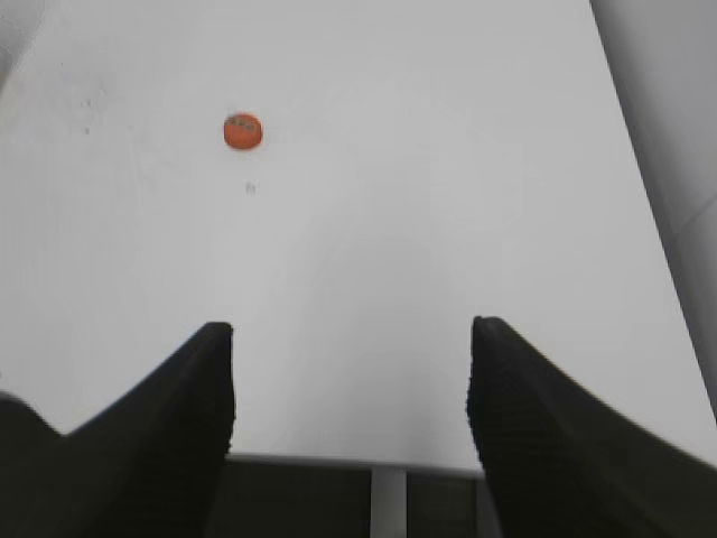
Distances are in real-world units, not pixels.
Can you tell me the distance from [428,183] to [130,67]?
259 mm

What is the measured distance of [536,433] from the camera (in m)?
0.084

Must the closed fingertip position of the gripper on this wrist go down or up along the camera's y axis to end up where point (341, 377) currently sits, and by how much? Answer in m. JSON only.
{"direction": "down", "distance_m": 0.052}

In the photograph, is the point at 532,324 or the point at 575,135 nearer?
the point at 532,324

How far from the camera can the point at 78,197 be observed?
37.8 cm

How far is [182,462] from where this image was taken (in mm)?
86

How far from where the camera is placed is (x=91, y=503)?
6.1 centimetres

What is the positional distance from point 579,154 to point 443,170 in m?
0.116

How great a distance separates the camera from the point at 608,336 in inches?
14.24

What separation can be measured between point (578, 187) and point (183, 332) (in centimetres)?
30.6

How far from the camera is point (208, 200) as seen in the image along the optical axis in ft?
1.273

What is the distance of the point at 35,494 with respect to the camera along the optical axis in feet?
0.206

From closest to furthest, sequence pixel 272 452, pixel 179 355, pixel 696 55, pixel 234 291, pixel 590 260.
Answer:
pixel 179 355 → pixel 272 452 → pixel 234 291 → pixel 590 260 → pixel 696 55

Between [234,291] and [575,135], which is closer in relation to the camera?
[234,291]

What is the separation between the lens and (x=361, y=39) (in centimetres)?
49.3

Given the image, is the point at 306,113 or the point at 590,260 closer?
the point at 590,260

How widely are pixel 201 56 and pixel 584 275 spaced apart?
0.349m

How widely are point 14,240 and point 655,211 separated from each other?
0.487 metres

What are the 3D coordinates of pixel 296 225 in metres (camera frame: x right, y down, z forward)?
(-0.045, -0.016, 0.383)

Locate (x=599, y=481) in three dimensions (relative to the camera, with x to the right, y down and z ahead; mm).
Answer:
(28, 27, 65)

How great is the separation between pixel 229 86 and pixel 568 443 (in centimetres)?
42.8

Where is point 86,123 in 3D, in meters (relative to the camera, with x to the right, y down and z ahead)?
(-0.205, -0.093, 0.413)

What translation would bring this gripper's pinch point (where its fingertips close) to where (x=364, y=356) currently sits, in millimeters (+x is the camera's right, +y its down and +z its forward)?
(3, 41, 217)

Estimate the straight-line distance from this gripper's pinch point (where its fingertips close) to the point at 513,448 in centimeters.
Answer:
3.9

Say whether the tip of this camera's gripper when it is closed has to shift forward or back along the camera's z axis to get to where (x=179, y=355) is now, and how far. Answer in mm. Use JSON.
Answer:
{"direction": "back", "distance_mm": 21}

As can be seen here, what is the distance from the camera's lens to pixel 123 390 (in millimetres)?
313

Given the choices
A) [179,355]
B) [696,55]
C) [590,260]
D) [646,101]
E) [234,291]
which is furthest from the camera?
[646,101]
